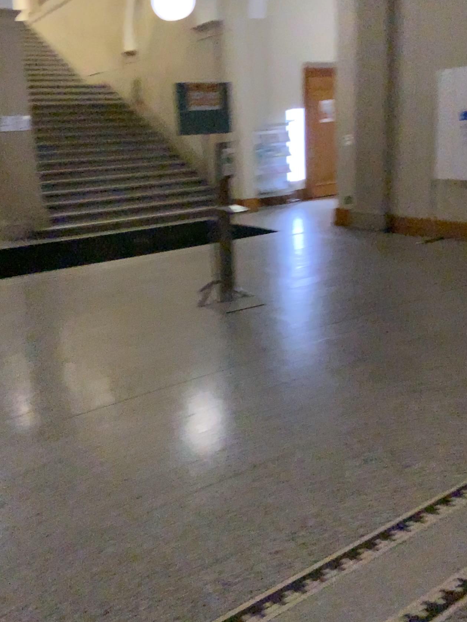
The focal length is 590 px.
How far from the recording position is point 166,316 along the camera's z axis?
4.78 metres

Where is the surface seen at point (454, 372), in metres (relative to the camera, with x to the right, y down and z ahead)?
(1.28, 0.36, 3.47)

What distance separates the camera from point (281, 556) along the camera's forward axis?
2.04 metres

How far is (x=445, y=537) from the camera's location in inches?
80.8

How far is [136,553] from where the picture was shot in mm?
2095

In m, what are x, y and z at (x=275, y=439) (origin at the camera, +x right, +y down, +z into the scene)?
(0.20, 0.61, 2.82)

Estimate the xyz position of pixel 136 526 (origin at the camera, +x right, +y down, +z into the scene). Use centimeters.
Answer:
(-36, 81, 224)

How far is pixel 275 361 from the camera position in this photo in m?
3.76

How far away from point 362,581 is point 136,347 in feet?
8.37

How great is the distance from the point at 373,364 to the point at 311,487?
4.52 feet

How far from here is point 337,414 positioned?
3.04m

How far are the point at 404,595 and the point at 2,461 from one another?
6.04ft

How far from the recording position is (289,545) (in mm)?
2093

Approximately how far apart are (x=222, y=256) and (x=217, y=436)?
236cm

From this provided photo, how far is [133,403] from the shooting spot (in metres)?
3.27

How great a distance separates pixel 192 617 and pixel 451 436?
1511 millimetres

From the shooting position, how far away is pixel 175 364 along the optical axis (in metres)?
3.80
